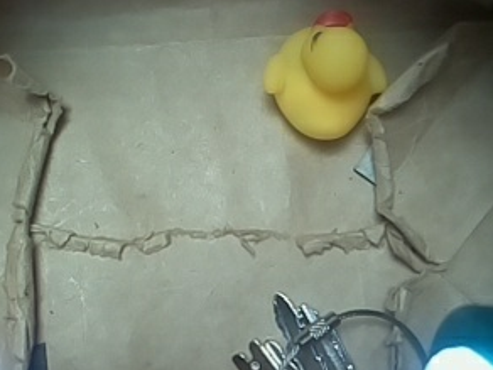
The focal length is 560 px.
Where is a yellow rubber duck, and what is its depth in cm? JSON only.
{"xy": [323, 80], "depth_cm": 15.8}
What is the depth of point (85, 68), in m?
0.184
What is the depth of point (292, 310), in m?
0.164
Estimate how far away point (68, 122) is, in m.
0.179
